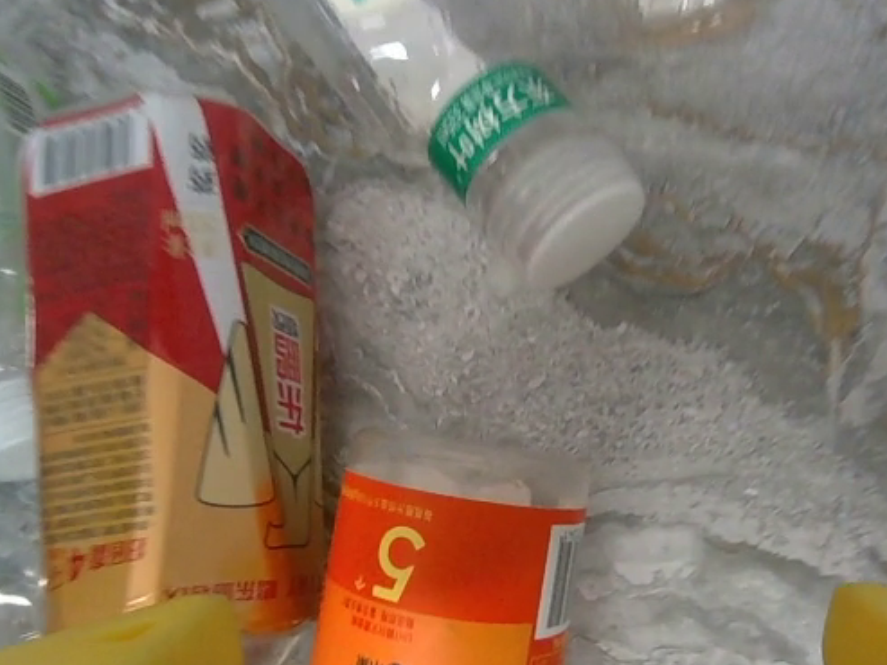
A curtain drawn across the picture starting from the right side would cover which first, the orange bottle at pixel <452, 629> or the red pack?

the orange bottle

If a scanner swept across the photo starting from its right edge, which would it reach first, the orange bottle at pixel <452, 629> or the red pack?

the orange bottle

If pixels are streamed from the bottom row upward, does the red pack arrive before the orange bottle at pixel <452, 629>?

no

